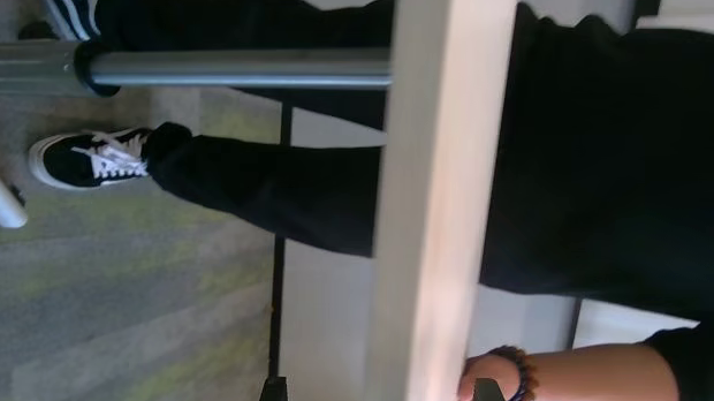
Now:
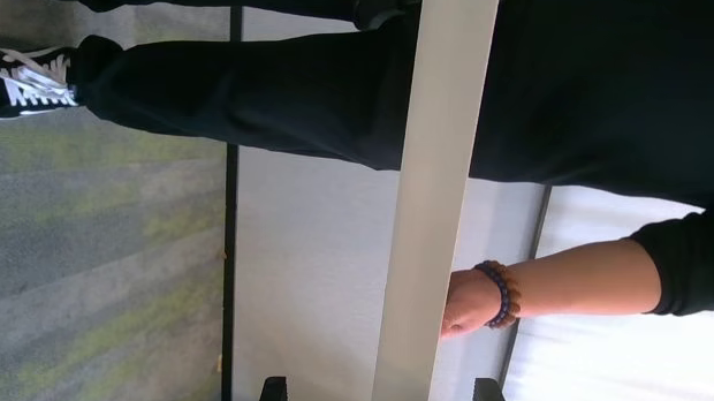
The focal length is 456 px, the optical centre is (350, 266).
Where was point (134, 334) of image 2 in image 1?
[184, 383]
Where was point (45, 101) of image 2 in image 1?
[122, 173]
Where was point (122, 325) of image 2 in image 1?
[174, 374]
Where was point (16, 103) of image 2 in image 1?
[99, 175]
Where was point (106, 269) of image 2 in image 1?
[163, 320]
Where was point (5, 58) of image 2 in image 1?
[93, 138]
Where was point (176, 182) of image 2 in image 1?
[229, 240]
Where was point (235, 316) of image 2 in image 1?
[280, 368]
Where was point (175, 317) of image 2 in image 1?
[223, 368]
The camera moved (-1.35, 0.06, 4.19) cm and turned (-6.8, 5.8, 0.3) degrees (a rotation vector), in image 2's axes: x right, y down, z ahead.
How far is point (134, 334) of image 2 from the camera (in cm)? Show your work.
Same point in image 1: (184, 383)
Lens distortion: small
Without the rotation = (184, 383) rotated by (6.8, -5.8, -0.3) degrees = (135, 331)
Parallax in y = 331 − 334 = -3 px, too small to triangulate
Depth ≈ 121.4 cm
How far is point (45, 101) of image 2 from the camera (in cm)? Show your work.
Same point in image 1: (122, 173)
Lens distortion: small
Without the rotation = (122, 173) rotated by (6.8, -5.8, -0.3) degrees = (51, 109)
Parallax in y = 109 − 101 = 8 px, too small to triangulate
Depth ≈ 76.3 cm
